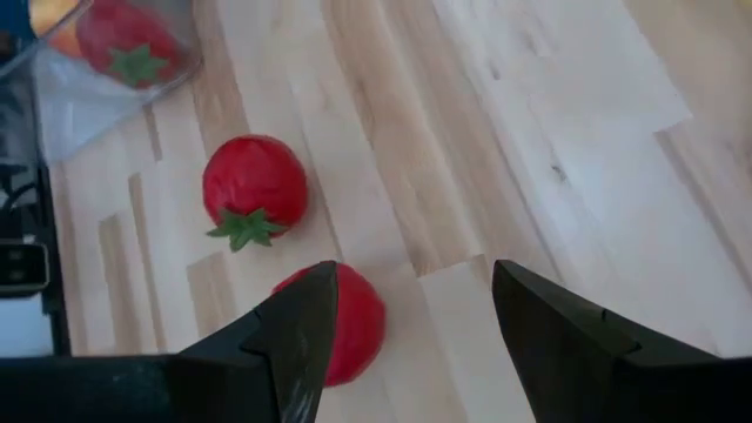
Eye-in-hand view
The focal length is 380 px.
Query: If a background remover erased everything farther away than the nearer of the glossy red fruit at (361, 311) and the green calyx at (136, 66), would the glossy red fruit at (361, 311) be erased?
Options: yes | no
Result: no
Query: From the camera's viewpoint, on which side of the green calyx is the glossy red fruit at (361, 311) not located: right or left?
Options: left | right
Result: left
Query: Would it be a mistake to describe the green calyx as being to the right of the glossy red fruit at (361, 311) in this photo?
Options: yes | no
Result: yes
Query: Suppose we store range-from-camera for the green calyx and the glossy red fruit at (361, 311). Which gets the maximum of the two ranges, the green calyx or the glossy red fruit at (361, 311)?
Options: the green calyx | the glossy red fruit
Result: the green calyx
